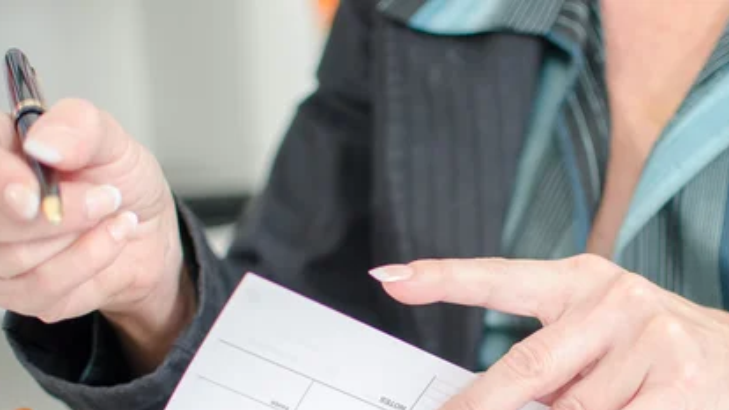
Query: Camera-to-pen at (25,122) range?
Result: 70.5 centimetres
